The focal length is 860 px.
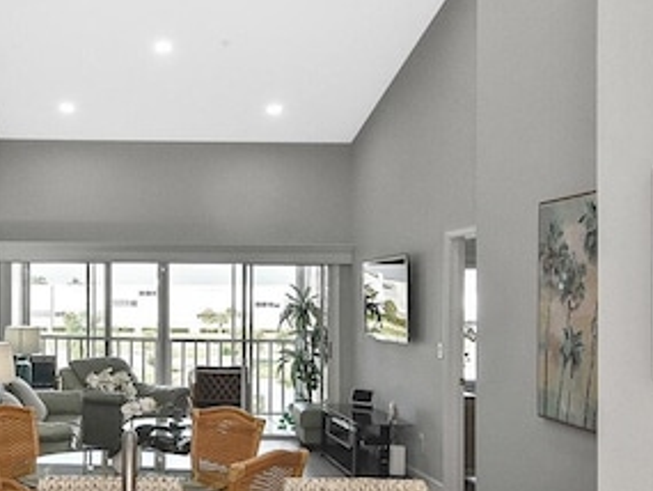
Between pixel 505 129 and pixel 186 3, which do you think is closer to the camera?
pixel 505 129

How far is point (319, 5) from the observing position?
6529 millimetres

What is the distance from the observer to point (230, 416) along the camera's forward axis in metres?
4.59

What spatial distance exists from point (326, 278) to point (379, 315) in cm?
154

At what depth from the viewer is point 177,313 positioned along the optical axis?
9241 millimetres

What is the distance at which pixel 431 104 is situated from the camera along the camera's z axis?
22.5ft

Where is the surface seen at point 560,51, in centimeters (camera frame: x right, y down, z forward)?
(107, -90, 423)

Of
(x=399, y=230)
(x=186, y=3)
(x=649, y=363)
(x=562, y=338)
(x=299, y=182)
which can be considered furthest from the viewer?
(x=299, y=182)

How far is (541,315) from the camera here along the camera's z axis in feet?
14.0

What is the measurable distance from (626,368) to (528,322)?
252 cm

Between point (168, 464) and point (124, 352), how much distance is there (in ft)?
7.08

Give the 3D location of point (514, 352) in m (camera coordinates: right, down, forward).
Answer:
(0.95, 0.55, 4.59)

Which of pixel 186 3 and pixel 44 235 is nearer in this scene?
pixel 186 3

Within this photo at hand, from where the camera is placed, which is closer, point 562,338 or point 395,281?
point 562,338

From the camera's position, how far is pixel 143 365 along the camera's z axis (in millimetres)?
9175

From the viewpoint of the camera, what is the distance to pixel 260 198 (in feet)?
29.5

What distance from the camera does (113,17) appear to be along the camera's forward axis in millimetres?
6473

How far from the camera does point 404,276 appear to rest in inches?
281

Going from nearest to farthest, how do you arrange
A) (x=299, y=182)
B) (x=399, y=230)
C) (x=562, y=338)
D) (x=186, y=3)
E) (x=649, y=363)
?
(x=649, y=363), (x=562, y=338), (x=186, y=3), (x=399, y=230), (x=299, y=182)

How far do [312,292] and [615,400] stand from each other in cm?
747

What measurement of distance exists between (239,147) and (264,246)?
107 cm

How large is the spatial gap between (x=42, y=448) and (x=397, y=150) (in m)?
3.88

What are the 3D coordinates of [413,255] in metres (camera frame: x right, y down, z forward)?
(0.69, 0.09, 7.17)
